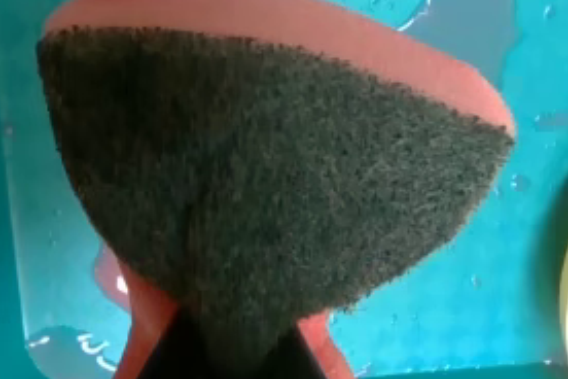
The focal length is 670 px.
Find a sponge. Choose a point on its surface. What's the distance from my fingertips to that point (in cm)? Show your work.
Where the fingertips would meet: pixel (222, 339), depth ~ 9.5 cm
Sponge: pixel (282, 143), depth ~ 7.4 cm
Forward = object depth - fingertip depth = 7.4 - 9.5 = -2.1 cm
Right of the fingertips ~ 0.7 cm
Down from the fingertips ~ -2.9 cm
Total distance = sqrt(forward**2 + right**2 + down**2) = sqrt((-2.1)**2 + 0.7**2 + (-2.9)**2) = 3.6 cm
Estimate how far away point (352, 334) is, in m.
0.290
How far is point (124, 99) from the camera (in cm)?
7.6
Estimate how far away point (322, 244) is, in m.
0.078
